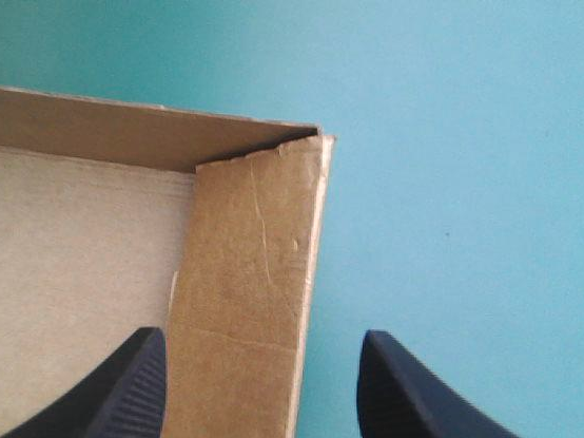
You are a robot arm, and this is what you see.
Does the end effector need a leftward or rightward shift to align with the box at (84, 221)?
left
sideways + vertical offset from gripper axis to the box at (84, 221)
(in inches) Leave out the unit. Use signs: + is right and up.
-4.0, -1.2
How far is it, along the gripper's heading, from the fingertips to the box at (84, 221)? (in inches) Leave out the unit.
7.2
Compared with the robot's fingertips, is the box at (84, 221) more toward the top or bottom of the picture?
top
